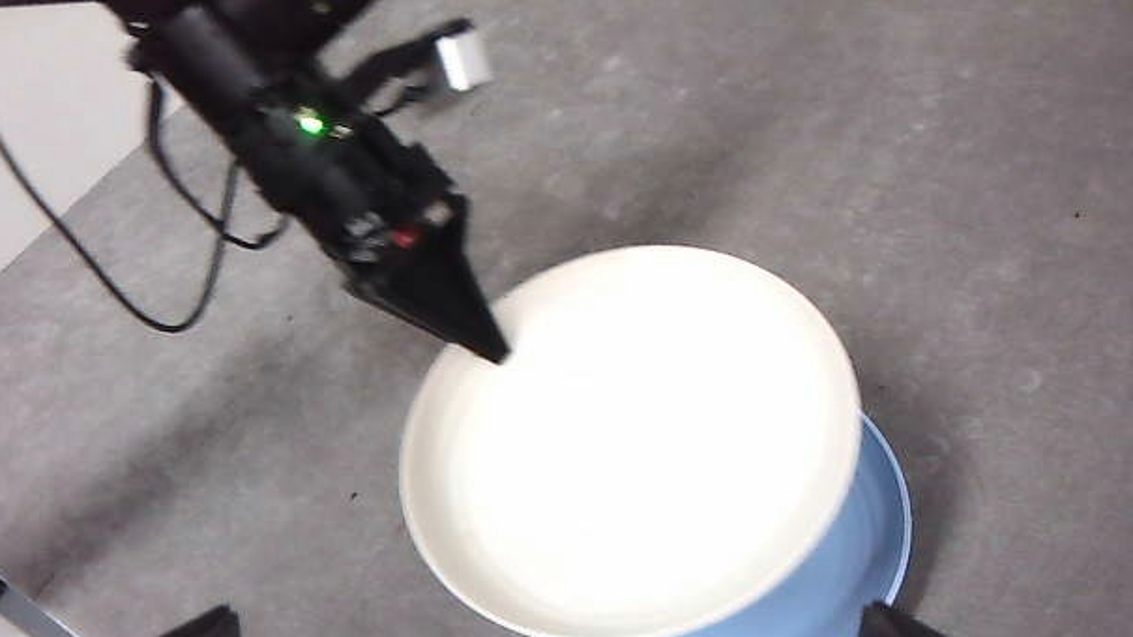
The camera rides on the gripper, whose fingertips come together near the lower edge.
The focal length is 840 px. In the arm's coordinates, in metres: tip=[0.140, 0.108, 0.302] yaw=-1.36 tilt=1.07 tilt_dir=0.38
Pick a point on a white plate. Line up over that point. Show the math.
White plate: pixel (637, 441)
Going straight down, the gripper lands: below the picture
Offset right in the picture ~ -0.017 m
Offset up in the picture ~ 0.179 m
Picture right, in the arm's axes = (cos(yaw), sin(yaw)) = (cos(-1.36), sin(-1.36)) = (0.209, -0.978)
Picture up, in the arm's axes = (-sin(yaw), cos(yaw)) = (0.978, 0.209)
Move = offset right * picture right + offset up * picture up = -0.017 * (0.209, -0.978) + 0.179 * (0.978, 0.209) = (0.172, 0.054) m
New position = tip + move = (0.140, 0.108) + (0.172, 0.054) = (0.312, 0.162) m
Length of the move = sqrt(0.172**2 + 0.054**2) = 0.180 m
Lined up already (within 0.02 m)? 0.180 >= 0.02, so no
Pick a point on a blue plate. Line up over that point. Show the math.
Blue plate: pixel (815, 628)
Going straight down, the gripper lands: below the picture
Offset right in the picture ~ 0.044 m
Offset up in the picture ~ 0.120 m
Picture right, in the arm's axes = (cos(yaw), sin(yaw)) = (cos(-1.36), sin(-1.36)) = (0.209, -0.978)
Picture up, in the arm's axes = (-sin(yaw), cos(yaw)) = (0.978, 0.209)
Move = offset right * picture right + offset up * picture up = 0.044 * (0.209, -0.978) + 0.120 * (0.978, 0.209) = (0.127, -0.018) m
New position = tip + move = (0.140, 0.108) + (0.127, -0.018) = (0.267, 0.090) m
Length of the move = sqrt(0.127**2 + (-0.018)**2) = 0.128 m
Lined up already (within 0.02 m)? 0.128 >= 0.02, so no
